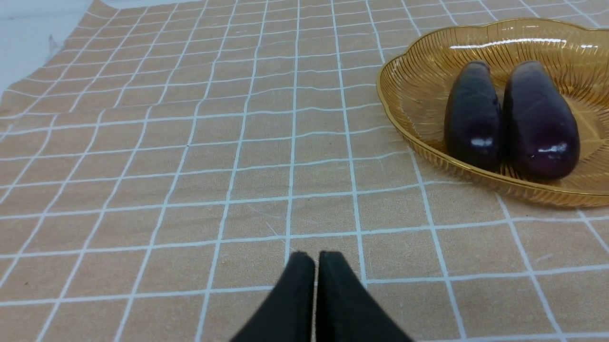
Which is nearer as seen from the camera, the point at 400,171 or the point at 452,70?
the point at 400,171

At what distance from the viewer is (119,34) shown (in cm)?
60.8

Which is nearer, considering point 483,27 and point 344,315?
point 344,315

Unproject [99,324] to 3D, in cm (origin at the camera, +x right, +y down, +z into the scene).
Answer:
(-12.3, 8.8, 25.6)

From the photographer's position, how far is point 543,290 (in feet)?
0.791

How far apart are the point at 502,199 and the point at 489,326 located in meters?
0.097

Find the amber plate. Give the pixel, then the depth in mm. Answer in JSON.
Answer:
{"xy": [414, 85], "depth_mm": 396}

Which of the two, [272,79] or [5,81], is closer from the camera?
[272,79]

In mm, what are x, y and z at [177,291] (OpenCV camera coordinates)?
(-80, 72, 268)

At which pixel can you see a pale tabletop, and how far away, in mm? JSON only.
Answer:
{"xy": [28, 38], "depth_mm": 630}

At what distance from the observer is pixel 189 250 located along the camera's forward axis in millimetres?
292

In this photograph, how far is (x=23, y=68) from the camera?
1.806ft

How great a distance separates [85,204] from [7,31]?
0.497m

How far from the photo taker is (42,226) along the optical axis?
1.070ft

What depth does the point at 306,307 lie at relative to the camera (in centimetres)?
8.7

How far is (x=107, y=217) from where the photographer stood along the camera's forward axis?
1.068 feet

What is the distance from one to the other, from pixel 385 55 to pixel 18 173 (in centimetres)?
37.8

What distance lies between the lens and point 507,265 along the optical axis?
256 millimetres

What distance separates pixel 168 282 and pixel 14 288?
0.106 metres
